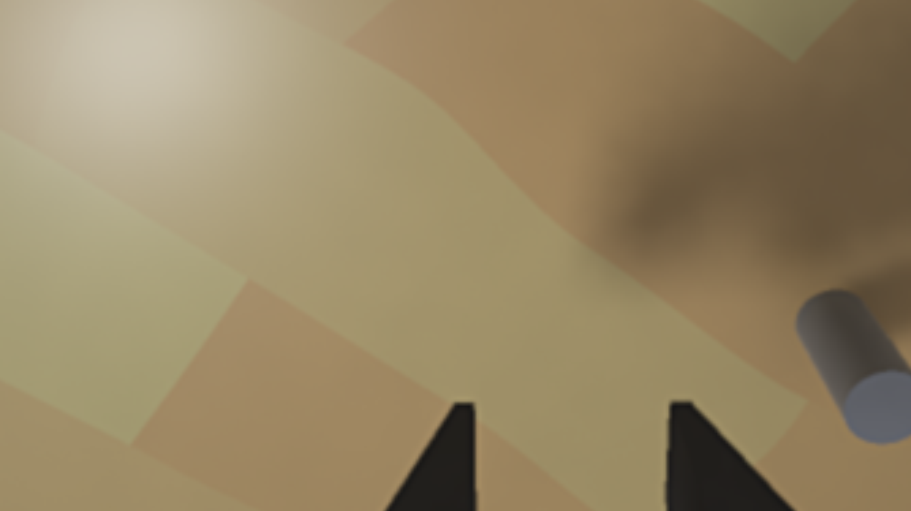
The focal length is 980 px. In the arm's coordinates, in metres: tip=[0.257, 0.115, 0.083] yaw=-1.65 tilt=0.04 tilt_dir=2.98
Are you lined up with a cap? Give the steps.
Cap: pixel (863, 368)
Where the gripper would land: (551, 283)
Error right in the image ≈ 0.048 m
Error up in the image ≈ -0.002 m
Image right, in the arm's axes = (cos(yaw), sin(yaw)) = (cos(-1.65), sin(-1.65)) = (-0.079, -0.997)
Image up, in the arm's axes = (-sin(yaw), cos(yaw)) = (0.997, -0.079)
Move = error right × image right + error up × image up = 0.048 × (-0.079, -0.997) + (-0.002) × (0.997, -0.079) = (-0.006, -0.048) m
Target = tip + move = (0.257, 0.115) + (-0.006, -0.048) = (0.251, 0.067) m
Distance to move = √((-0.006)² + (-0.048)²) = 0.048 m
Lined up (within 0.02 m)? 0.048 ≥ 0.02, so no
